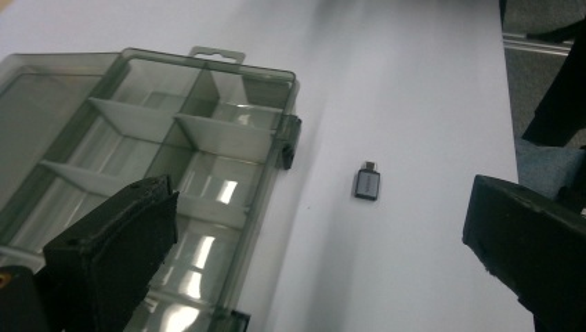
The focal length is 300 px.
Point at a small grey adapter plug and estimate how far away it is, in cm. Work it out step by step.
Pixel: (368, 184)
Opposite edges: (355, 179), (379, 182)
Size in the image = √((379 - 355)² + (182 - 179)²) = 24 px
Physical size ≈ 1.5 cm
Distance from the camera = focal length · physical size / size in the image = 300 · 1.5 / 24 = 18.8 cm
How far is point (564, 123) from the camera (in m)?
0.396
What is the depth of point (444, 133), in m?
0.215
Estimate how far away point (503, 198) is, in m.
0.074
